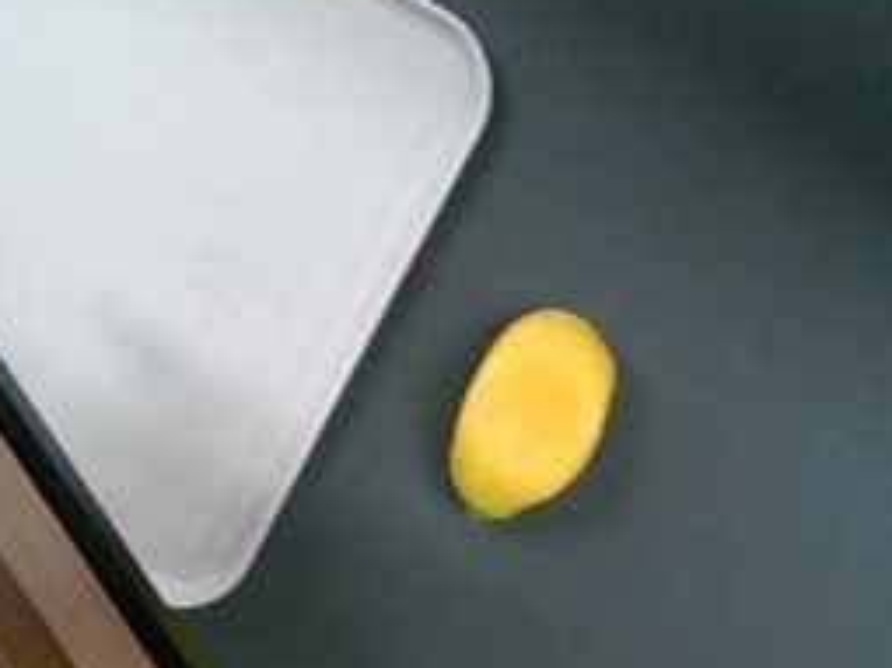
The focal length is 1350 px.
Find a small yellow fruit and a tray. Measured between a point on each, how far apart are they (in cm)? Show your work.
Small yellow fruit: pixel (533, 417), depth ≈ 51.3 cm
Tray: pixel (96, 134), depth ≈ 55.2 cm
Offset across the image ≈ 21.3 cm
Depth offset = 55.2 - 51.3 = 3.9 cm
Total distance = √(offset across the image² + depth offset²) = √(21.3² + 3.9²) = 21.7 cm
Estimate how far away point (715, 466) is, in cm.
54.8
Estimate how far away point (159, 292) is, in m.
0.559
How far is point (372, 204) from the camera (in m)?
0.545
